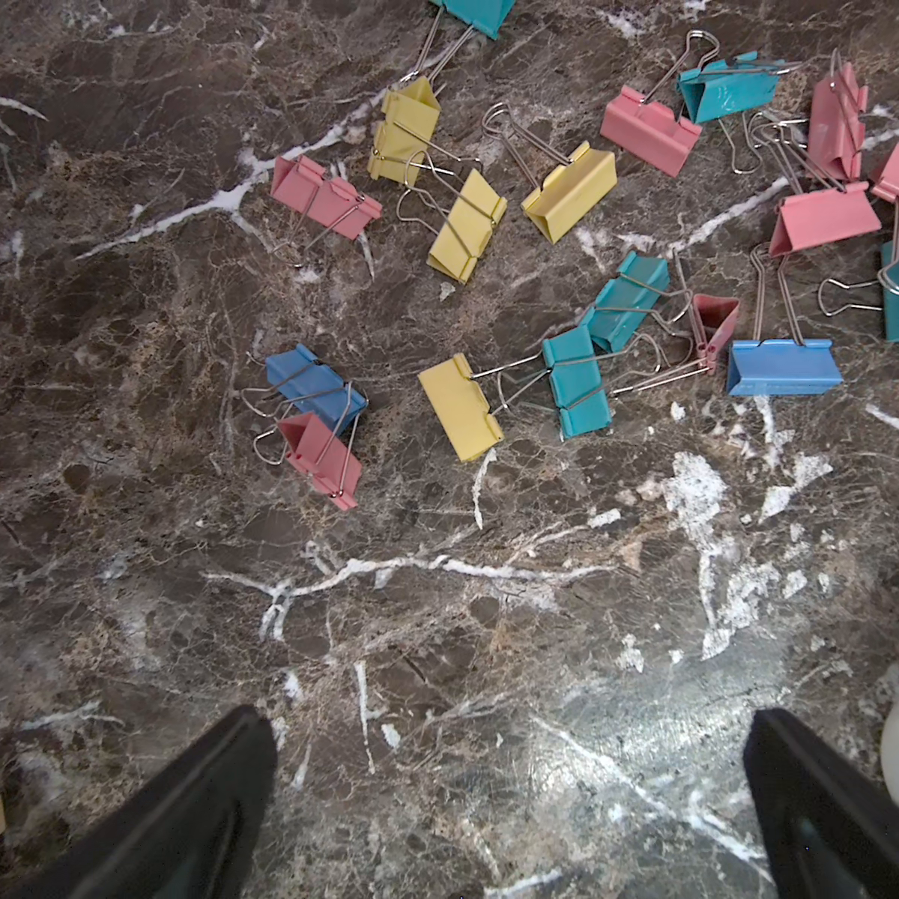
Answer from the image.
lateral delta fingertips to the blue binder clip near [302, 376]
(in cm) left: 11.2
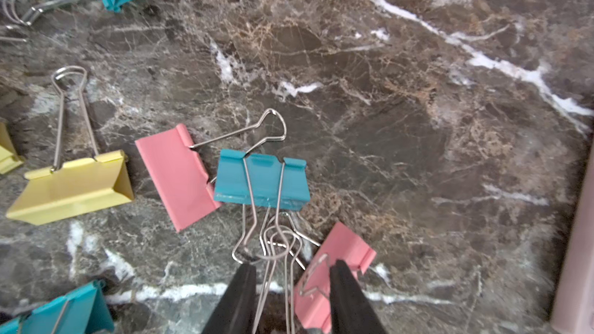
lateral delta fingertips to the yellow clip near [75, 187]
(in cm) left: 11.5
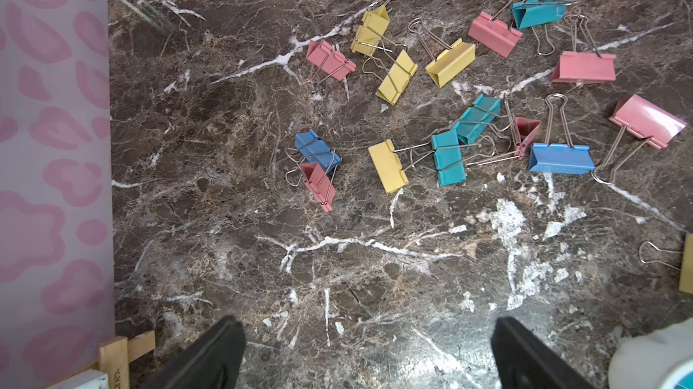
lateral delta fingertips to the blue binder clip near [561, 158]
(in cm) right: 19.0
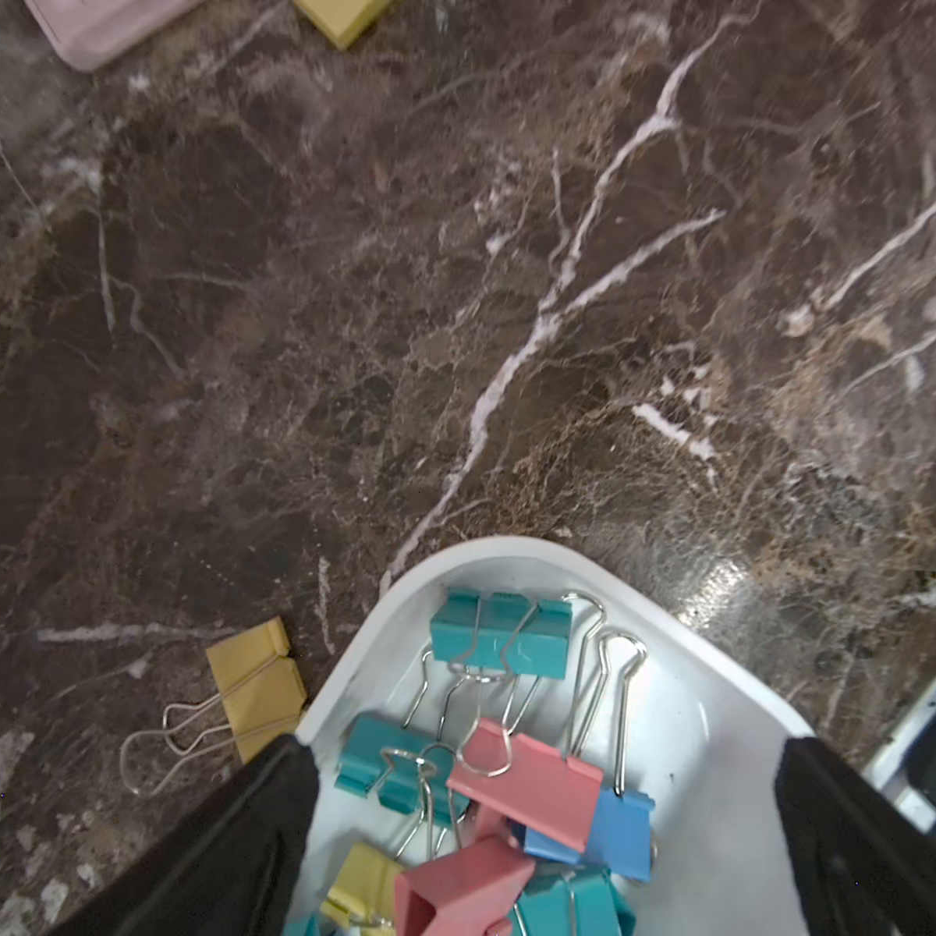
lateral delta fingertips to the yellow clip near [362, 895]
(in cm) left: 6.8
